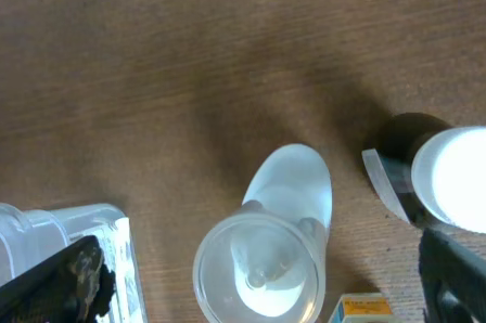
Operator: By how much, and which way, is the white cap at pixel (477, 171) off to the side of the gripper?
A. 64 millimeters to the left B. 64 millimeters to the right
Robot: B.
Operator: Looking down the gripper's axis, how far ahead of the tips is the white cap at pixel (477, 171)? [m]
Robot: 0.012 meters
